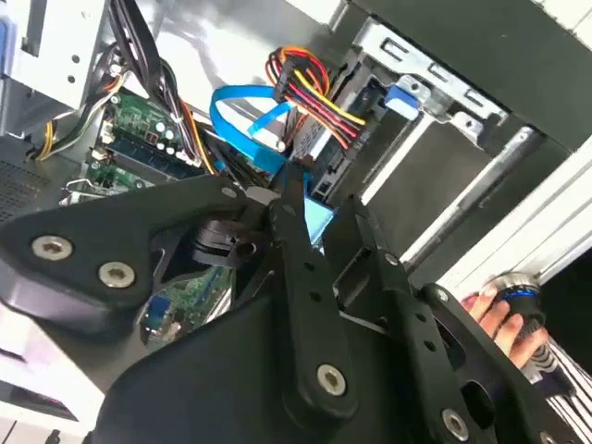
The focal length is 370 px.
**Question:** Tell me the distance from the viewpoint to pixel x=543, y=410.
**Answer:** 8.8 cm

**Question:** Okay, pixel x=287, y=314 versus pixel x=19, y=190: which one's closer to the camera?
**Answer:** Pixel x=287, y=314

**Question:** dist pixel x=82, y=182 to pixel x=89, y=314?
**Answer:** 33.3 cm

**Question:** Which of these two is further from the camera: pixel x=89, y=314, pixel x=561, y=248?
**Answer:** Pixel x=561, y=248

**Question:** How far back from the lens is pixel x=82, y=182?
**Answer:** 34.7 cm

